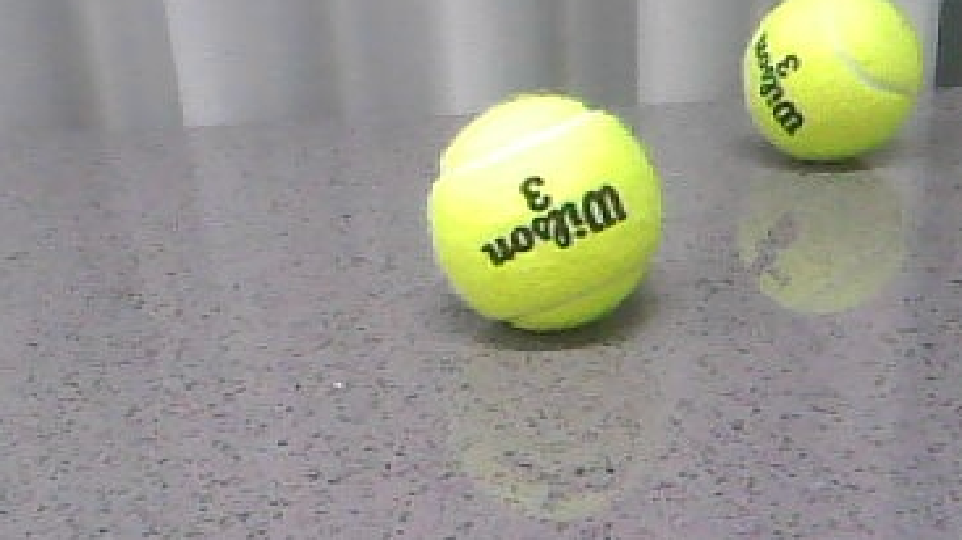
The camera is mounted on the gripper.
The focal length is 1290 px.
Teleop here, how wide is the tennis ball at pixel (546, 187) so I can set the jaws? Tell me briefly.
I'd estimate 6cm.
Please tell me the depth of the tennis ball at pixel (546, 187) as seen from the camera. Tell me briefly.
That's 33cm.
